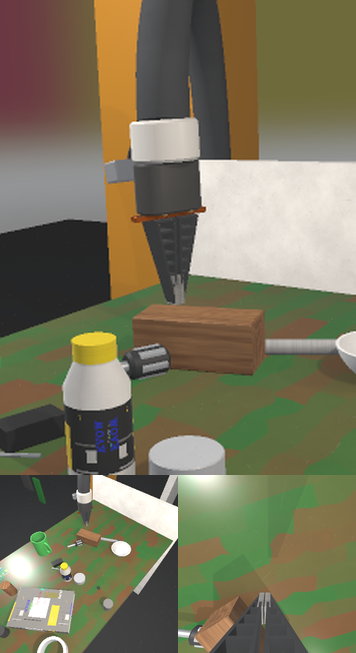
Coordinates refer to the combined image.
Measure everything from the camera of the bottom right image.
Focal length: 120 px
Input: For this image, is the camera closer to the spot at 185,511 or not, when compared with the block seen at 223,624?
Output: no
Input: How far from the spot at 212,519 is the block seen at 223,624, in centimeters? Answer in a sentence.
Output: The estimated distance from the spot at 212,519 to the block seen at 223,624 is 13.4 centimetres.
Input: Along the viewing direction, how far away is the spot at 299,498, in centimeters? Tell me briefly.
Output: The depth at the spot at 299,498 is 15.1 centimetres.
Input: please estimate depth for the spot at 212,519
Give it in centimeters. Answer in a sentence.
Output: The distance between the lens and the spot at 212,519 is 16.0 centimetres.
